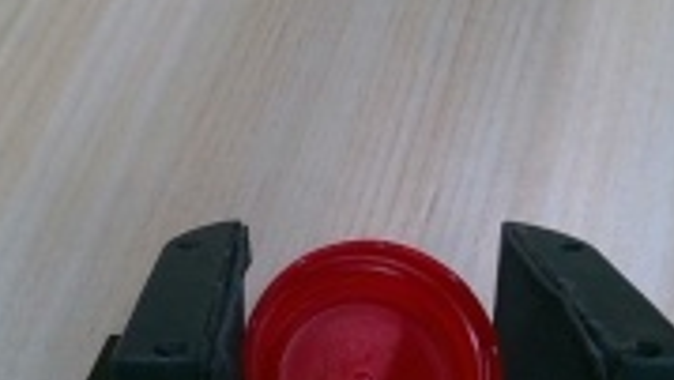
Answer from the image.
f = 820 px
**Estimate depth: the spot at 88,314. (Unit: millimeters) Return JSON.**
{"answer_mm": 117}

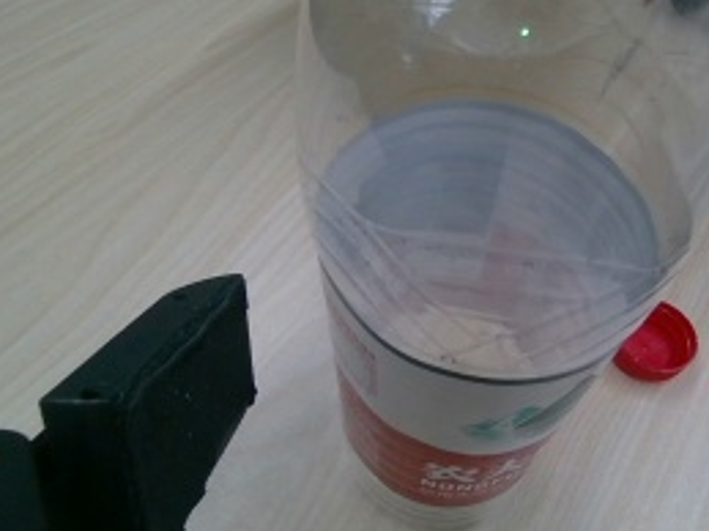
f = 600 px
**Estimate depth: the spot at 228,212. (Unit: millimeters) Return JSON.**
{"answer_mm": 283}

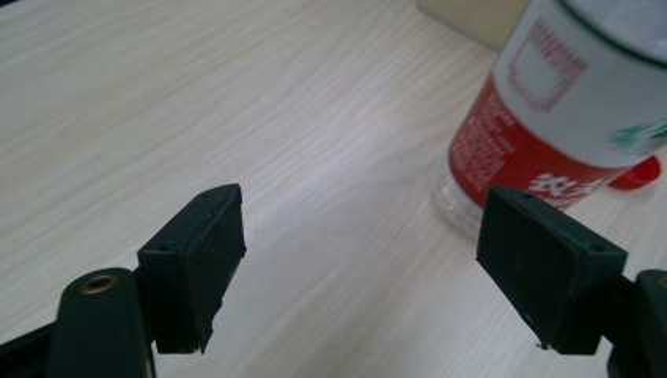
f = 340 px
**Estimate depth: the spot at 211,122. (Unit: millimeters) Return JSON.**
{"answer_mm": 233}

